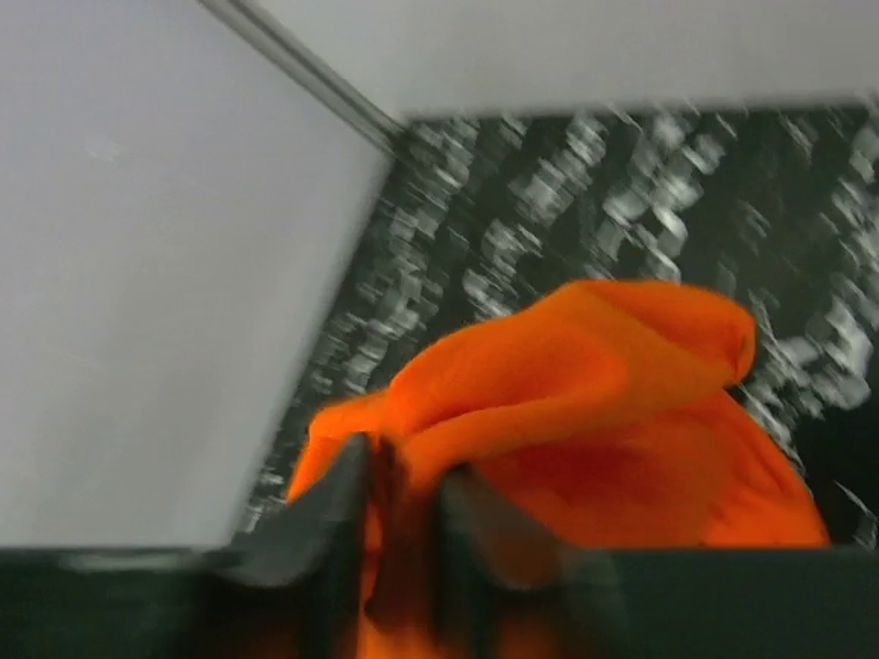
[INFO] required lateral move for the orange cloth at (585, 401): right
